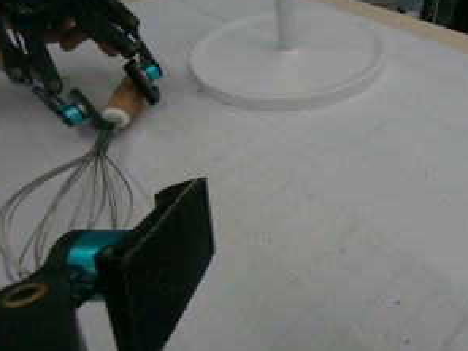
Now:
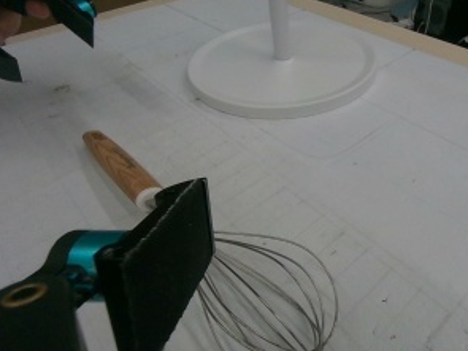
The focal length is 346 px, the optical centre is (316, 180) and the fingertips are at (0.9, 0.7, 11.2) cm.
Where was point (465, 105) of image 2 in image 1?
out of view
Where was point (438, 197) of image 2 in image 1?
[452, 193]
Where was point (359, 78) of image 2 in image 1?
[368, 68]
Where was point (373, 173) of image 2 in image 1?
[383, 167]
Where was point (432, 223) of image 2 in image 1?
[446, 219]
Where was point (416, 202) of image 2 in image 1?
[429, 198]
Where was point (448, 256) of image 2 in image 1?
[464, 255]
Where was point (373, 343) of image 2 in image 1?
[386, 349]
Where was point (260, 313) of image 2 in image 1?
[266, 314]
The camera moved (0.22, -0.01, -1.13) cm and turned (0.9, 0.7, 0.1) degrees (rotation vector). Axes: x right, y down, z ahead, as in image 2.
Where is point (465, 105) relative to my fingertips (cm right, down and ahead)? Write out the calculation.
In image 1: out of view, so can't triangulate
Depth ≈ 32.4 cm
Right of the camera = (x − centre x) × depth ÷ focal length = (465 − 316) × 32.4 ÷ 346 = 14.0 cm
Down from the camera = (y − centre y) × depth ÷ focal length = (105 − 180) × 32.4 ÷ 346 = -7.0 cm
Offset = (right, down, depth) − fingertips = (14.0, -7.0, 32.4) − (0.9, 0.7, 11.2) = (13.1, -7.7, 21.2) cm
If I closed now, would that point be between the fingertips? no
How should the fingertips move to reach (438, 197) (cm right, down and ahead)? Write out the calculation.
In image 1: (452, 193)
Lens distortion: small
Without the rotation = (452, 193) rotated by (-0.9, -0.7, -0.1) degrees = (447, 198)
Shift in x = 447 − 438 = 9 px, too small to triangulate
Depth ≈ 24.2 cm
Right of the camera = (x − centre x) × depth ÷ focal length = (438 − 316) × 24.2 ÷ 346 = 8.5 cm
Down from the camera = (y − centre y) × depth ÷ focal length = (197 − 180) × 24.2 ÷ 346 = 1.2 cm
Offset = (right, down, depth) − fingertips = (8.5, 1.2, 24.2) − (0.9, 0.7, 11.2) = (7.6, 0.5, 13.0) cm
If I closed now, would that point be between the fingertips? no
